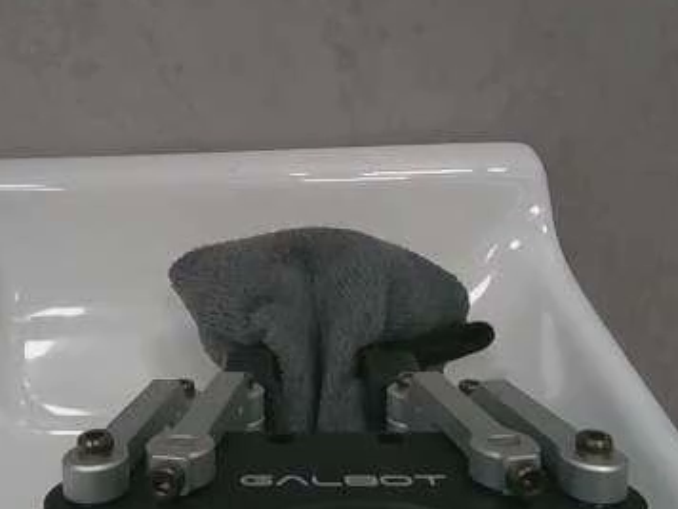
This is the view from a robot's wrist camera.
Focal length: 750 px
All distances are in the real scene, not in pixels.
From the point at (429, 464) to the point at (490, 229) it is 17.4 centimeters.
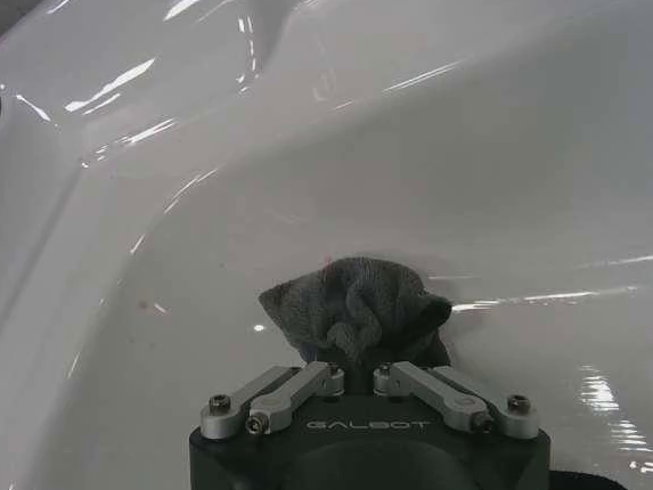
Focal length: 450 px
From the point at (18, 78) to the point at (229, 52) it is 17.4 centimeters.
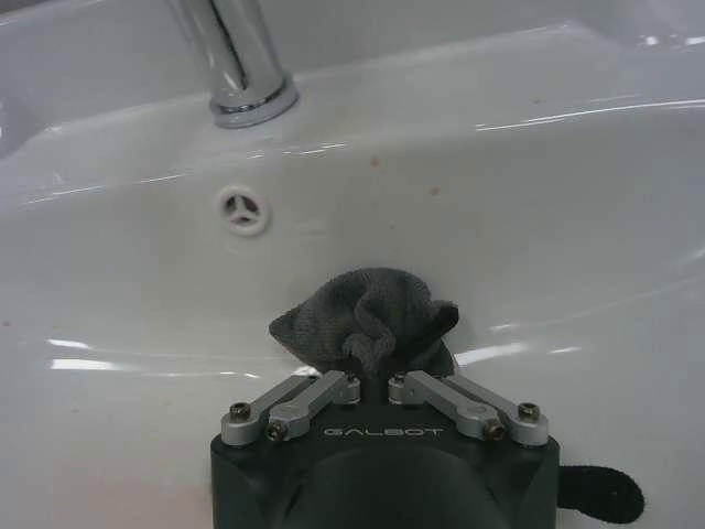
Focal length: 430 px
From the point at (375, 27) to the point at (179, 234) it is 15.9 centimeters.
